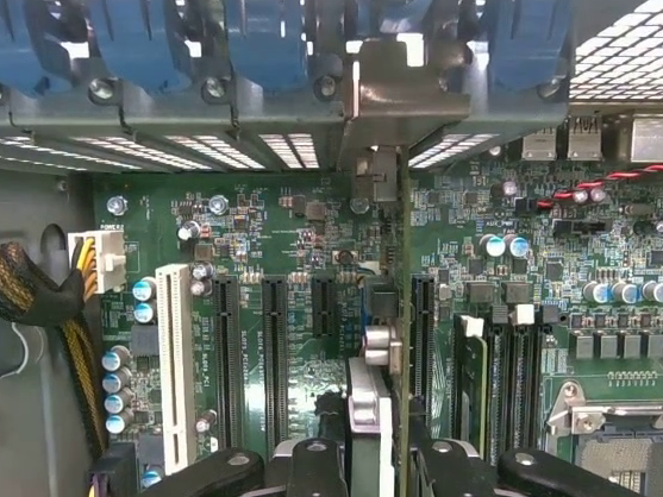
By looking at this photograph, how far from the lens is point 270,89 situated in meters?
0.083

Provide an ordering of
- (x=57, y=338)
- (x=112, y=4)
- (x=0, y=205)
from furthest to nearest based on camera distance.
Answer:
(x=57, y=338), (x=0, y=205), (x=112, y=4)

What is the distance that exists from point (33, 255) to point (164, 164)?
59mm

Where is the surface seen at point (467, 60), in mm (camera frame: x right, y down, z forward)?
(24, -34, 84)

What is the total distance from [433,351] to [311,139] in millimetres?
122

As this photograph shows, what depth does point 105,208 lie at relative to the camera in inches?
7.70

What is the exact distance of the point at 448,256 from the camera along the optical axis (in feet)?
0.645

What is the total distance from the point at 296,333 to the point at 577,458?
0.448ft

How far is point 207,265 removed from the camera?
196 millimetres

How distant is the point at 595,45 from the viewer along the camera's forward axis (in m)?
0.106

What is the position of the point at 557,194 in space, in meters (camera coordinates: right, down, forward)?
(0.086, -0.021, 0.176)

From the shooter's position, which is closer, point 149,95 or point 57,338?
point 149,95

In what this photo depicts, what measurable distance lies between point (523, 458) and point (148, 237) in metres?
0.161

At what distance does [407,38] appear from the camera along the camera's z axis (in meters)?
0.082

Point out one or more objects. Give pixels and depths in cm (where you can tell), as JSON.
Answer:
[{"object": "gpu", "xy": [404, 357]}, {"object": "green motherboard", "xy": [319, 263], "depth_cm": 19.7}, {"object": "blue slot clips", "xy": [261, 43], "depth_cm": 7.2}]

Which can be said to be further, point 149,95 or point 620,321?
point 620,321

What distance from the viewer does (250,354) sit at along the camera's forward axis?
0.200m

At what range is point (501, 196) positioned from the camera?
0.641ft
